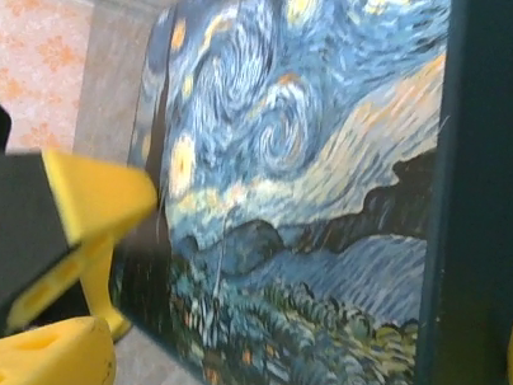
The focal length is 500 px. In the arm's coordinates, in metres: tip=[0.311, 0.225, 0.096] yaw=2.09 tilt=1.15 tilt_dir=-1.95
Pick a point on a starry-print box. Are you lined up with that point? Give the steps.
Starry-print box: at (377, 139)
Spot straight below the gripper: (337, 339)
Error right in the picture ≈ 0.016 m
Error up in the picture ≈ 0.037 m
Picture right, in the arm's axes = (cos(yaw), sin(yaw)) = (cos(2.09), sin(2.09)) = (-0.496, 0.868)
Picture up, in the arm's axes = (-sin(yaw), cos(yaw)) = (-0.868, -0.496)
Move = error right × picture right + error up × picture up = 0.016 × (-0.496, 0.868) + 0.037 × (-0.868, -0.496) = (-0.040, -0.004) m
Goal = tip + move = (0.311, 0.225) + (-0.040, -0.004) = (0.271, 0.221) m
Distance to move = √((-0.040)² + (-0.004)²) = 0.040 m
Lined up (within 0.02 m)? 0.040 ≥ 0.02, so no
